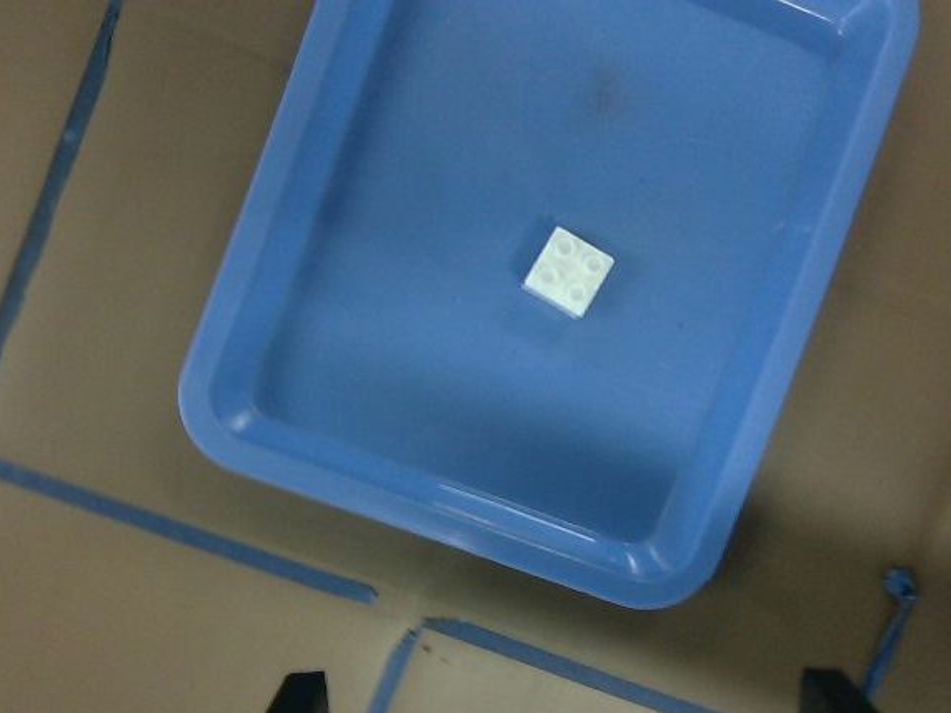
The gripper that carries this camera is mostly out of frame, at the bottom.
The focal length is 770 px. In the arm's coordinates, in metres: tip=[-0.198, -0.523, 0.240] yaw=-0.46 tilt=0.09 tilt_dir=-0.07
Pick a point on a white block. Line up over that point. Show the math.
White block: at (572, 267)
Where the gripper would land: (494, 479)
Gap right in the picture: about 0.038 m
Gap up in the picture: about 0.107 m
Picture right, in the arm's axes = (cos(yaw), sin(yaw)) = (cos(-0.46), sin(-0.46)) = (0.896, -0.444)
Picture up, in the arm's axes = (-sin(yaw), cos(yaw)) = (0.444, 0.896)
Move = gap right * picture right + gap up * picture up = 0.038 * (0.896, -0.444) + 0.107 * (0.444, 0.896) = (0.082, 0.079) m
Goal = tip + move = (-0.198, -0.523) + (0.082, 0.079) = (-0.116, -0.444) m
Distance to move = sqrt(0.082^2 + 0.079^2) = 0.114 m
Lined up before moving (within 0.02 m)? 0.114 >= 0.02, so no
